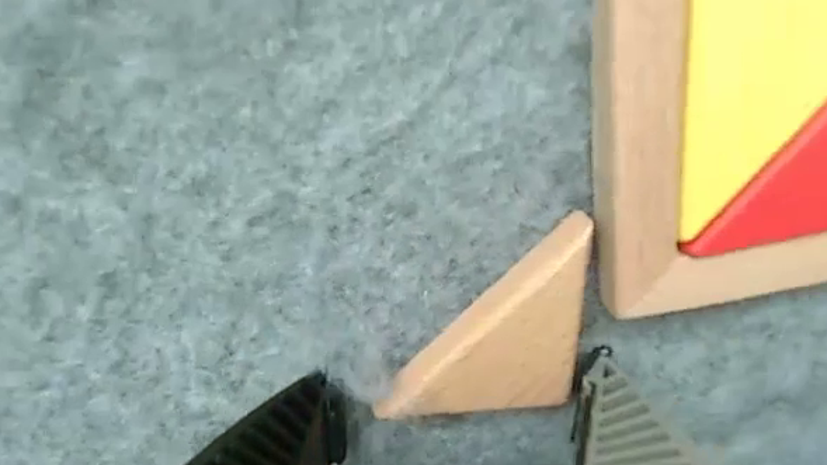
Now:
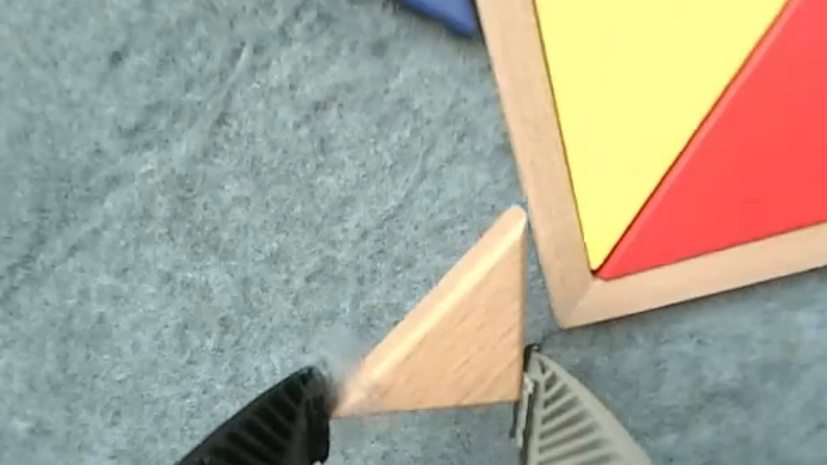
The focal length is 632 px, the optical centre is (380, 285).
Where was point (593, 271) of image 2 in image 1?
[682, 245]
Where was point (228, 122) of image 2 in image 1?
out of view
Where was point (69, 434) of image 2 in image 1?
out of view
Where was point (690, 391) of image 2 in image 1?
[748, 393]
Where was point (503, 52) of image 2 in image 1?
out of view
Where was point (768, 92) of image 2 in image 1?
out of view
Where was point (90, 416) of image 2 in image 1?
out of view
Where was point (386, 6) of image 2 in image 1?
out of view
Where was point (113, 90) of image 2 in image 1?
out of view
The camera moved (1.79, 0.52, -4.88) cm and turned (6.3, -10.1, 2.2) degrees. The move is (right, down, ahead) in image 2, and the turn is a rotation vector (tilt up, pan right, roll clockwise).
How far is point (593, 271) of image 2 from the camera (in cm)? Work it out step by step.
In image 1: (682, 245)
Lens distortion: small
Corrected for the turn = (682, 245) rotated by (-6.3, 10.1, -2.2) degrees = (832, 299)
Shift in x = 832 − 593 = 239 px
Pixels from centre = 832 − 380 = 452 px
Depth = (focal length × move right − pixels from centre × move ahead) ÷ shift = (632 × 1.79 − 452 × (-4.88)) ÷ 239 = (1131.28 − (-2205.76)) ÷ 239 = 3337.04 ÷ 239 = 14.0 cm
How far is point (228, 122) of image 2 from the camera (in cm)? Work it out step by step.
In image 1: out of view, so can't triangulate
Depth by eye ≈ 14.8 cm
